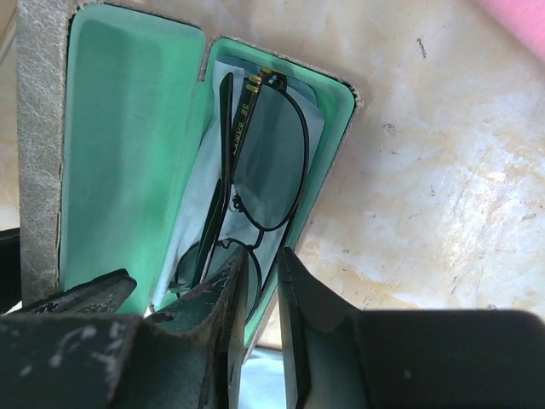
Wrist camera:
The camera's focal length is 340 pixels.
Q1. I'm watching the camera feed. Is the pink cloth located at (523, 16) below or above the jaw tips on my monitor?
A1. The pink cloth located at (523, 16) appears above the jaw tips in the image.

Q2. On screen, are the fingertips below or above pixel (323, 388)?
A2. In the 2D image, the fingertips are above pixel (323, 388).

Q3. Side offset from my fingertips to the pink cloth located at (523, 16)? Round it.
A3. From here, 3 inches right.

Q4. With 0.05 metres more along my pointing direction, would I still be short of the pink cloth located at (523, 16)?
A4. nope

